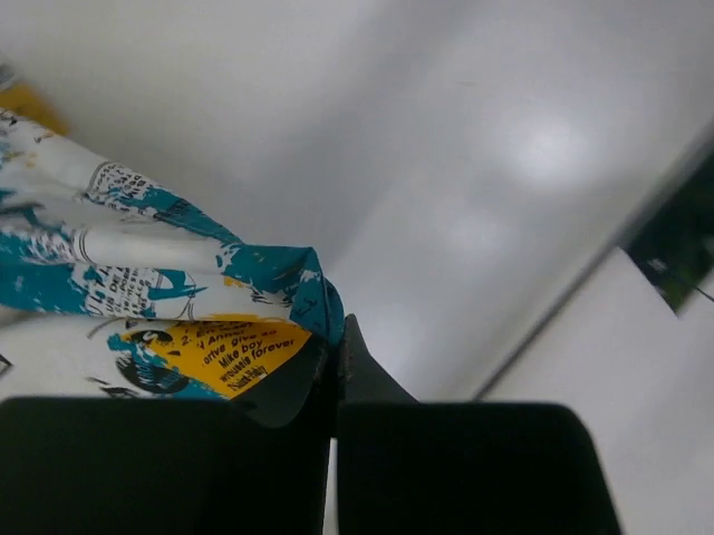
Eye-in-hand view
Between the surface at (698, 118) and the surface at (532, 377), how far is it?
roughly 36.4 cm
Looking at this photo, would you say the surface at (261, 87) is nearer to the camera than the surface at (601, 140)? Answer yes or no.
yes
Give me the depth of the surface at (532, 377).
roughly 50.7 cm
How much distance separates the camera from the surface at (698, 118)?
roughly 50.8 cm
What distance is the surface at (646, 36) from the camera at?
roughly 47.5 cm
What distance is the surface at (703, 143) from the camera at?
roughly 50.3 cm
